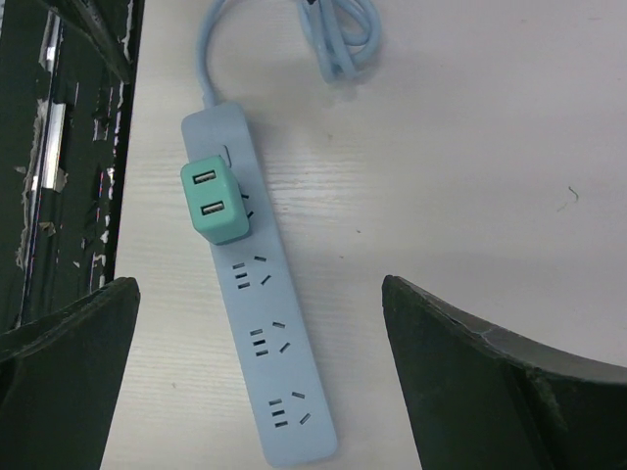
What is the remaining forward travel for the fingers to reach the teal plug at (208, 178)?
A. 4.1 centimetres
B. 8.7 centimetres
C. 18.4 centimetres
B
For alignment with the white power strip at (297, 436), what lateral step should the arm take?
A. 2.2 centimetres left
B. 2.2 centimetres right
B
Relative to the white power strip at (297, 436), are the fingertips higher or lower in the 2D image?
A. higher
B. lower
A
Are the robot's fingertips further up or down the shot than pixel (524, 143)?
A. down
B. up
A
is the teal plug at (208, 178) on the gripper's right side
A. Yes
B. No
B
